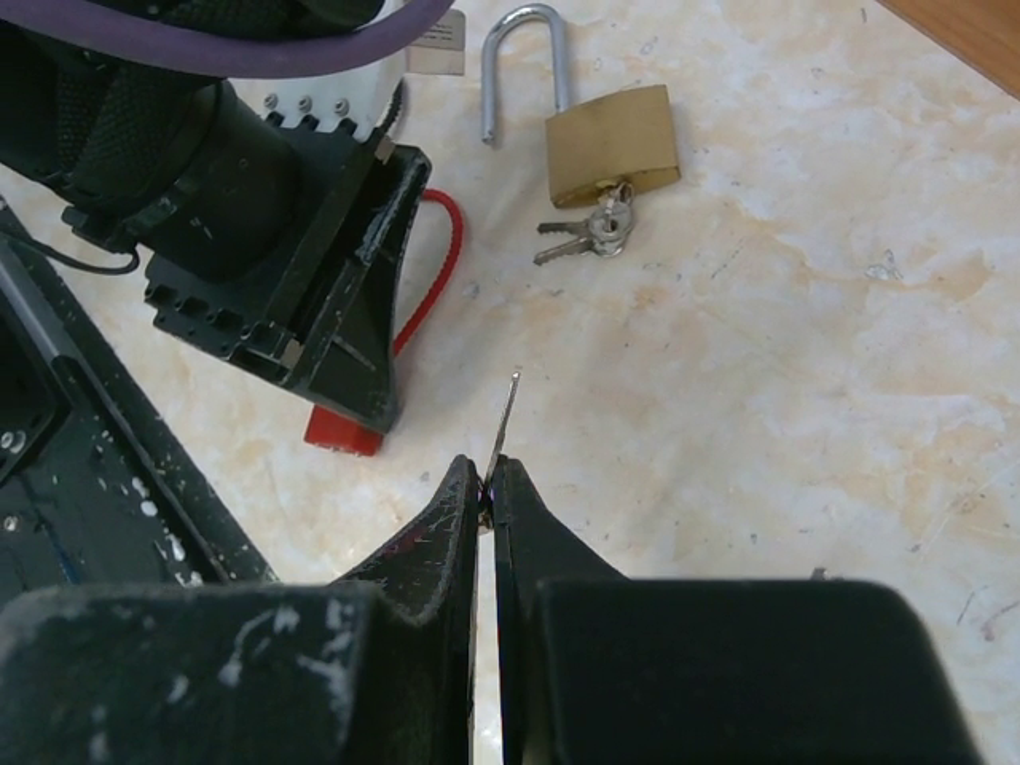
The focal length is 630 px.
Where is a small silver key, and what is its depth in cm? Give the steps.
Pixel: (603, 231)
Edges: (534, 261), (631, 213)
Size in pixels = sqrt((631 - 534)**2 + (261 - 213)**2) = 108 px
True size ~ 4.8 cm
Distance = focal length * true size / size in pixels = 630 * 4.8 / 108 = 28.0 cm
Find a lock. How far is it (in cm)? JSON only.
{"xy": [608, 142], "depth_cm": 27.2}
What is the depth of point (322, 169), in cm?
20.6
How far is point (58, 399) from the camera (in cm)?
37.9
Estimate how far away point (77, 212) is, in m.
0.178
